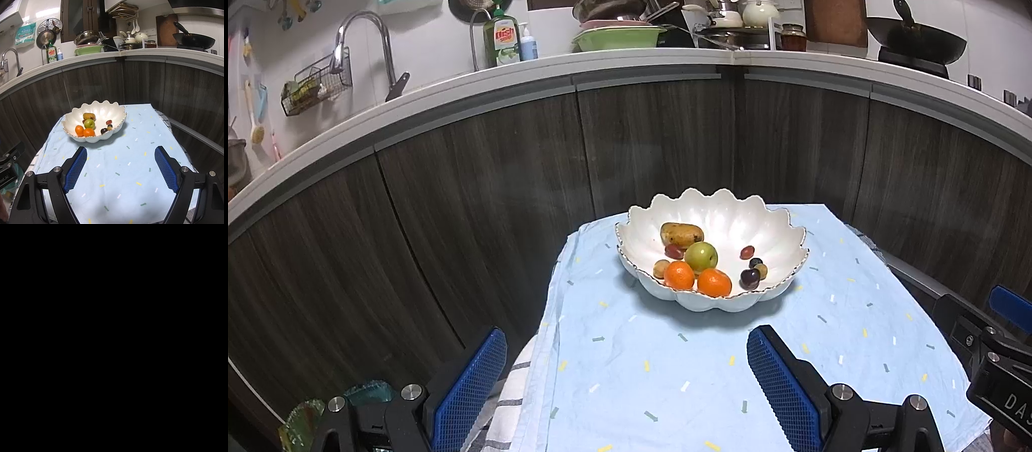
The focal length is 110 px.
[INFO] the bowl at pixel [112, 110] distance to camera: 20.9 inches
[INFO] distance to pixel [104, 84] minus distance to pixel [61, 168]: 26.8 inches
[INFO] distant one of pixel [182, 102], pixel [32, 110]: Pixel [32, 110]
[INFO] depth to pixel [183, 102]: 17.3 inches
[INFO] pixel [127, 164] distance from lens: 11.4 inches
[INFO] Distance (the bowl at pixel [112, 110], pixel [32, 110]): 20.1 inches
[INFO] lens-to-pixel [105, 103] distance: 21.9 inches
